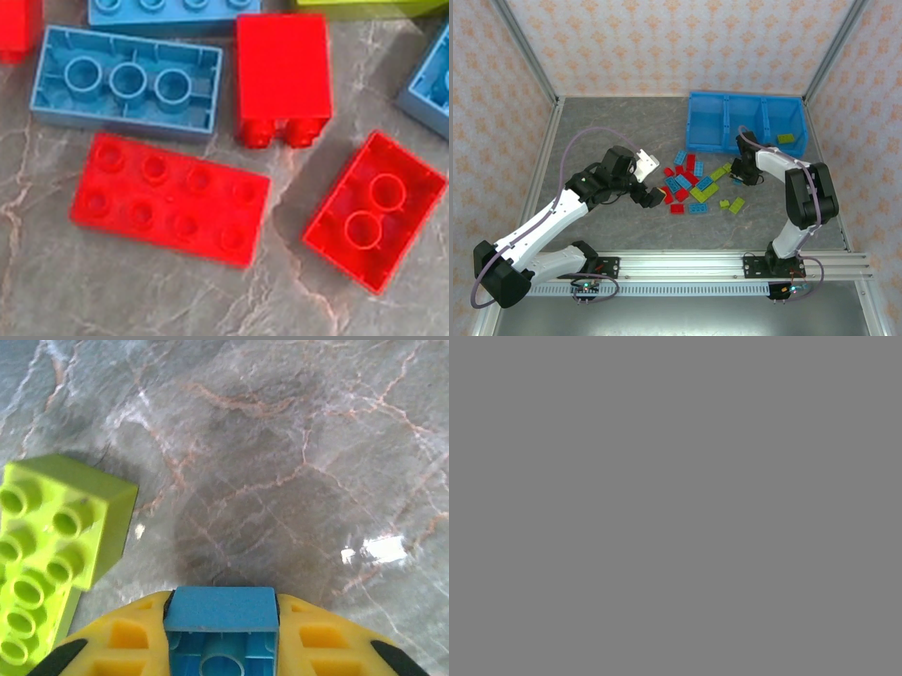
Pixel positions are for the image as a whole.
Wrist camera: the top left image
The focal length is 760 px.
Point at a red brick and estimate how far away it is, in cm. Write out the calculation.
Location: (374, 211)
Edges: (337, 270), (413, 156)
Span in the image = √((413 - 337)² + (270 - 156)²) = 137 px
Real span ≈ 4.9 cm
Distance = focal length · real span / span in the image = 760 · 4.9 / 137 = 27.2 cm
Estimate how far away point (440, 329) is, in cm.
27.2
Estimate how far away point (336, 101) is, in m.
0.295
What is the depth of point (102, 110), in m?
0.274
